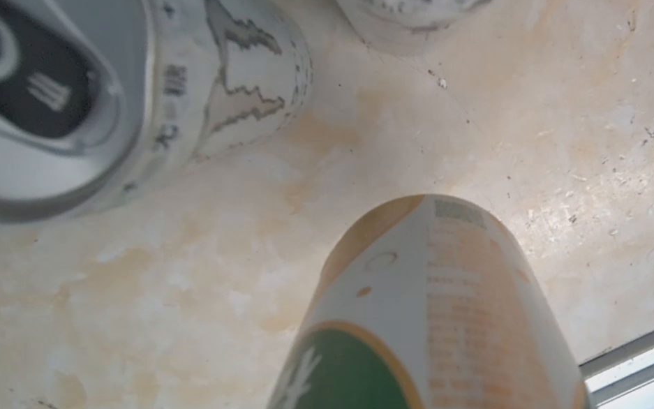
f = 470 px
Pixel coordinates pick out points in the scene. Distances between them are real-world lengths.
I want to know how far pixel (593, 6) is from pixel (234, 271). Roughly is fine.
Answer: about 8 inches
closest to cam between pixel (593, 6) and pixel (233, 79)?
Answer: pixel (233, 79)
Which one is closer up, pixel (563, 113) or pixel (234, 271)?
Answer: pixel (563, 113)
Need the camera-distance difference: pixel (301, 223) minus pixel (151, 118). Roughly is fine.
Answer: about 6 inches
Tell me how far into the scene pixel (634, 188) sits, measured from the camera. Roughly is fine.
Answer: about 8 inches
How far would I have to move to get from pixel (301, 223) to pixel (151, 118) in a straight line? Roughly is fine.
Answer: about 6 inches
